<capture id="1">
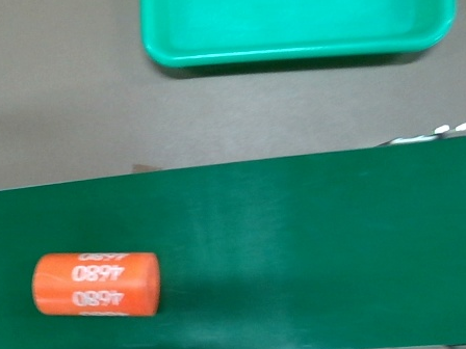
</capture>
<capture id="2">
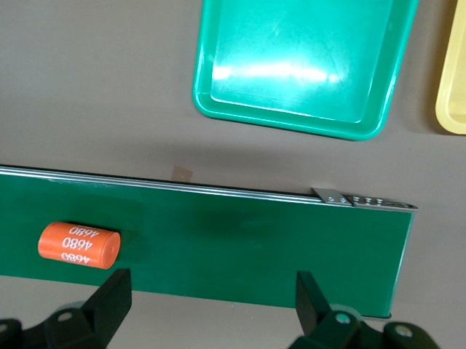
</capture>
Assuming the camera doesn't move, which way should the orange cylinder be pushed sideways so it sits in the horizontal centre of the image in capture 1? Right
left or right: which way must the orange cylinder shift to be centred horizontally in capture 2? Right
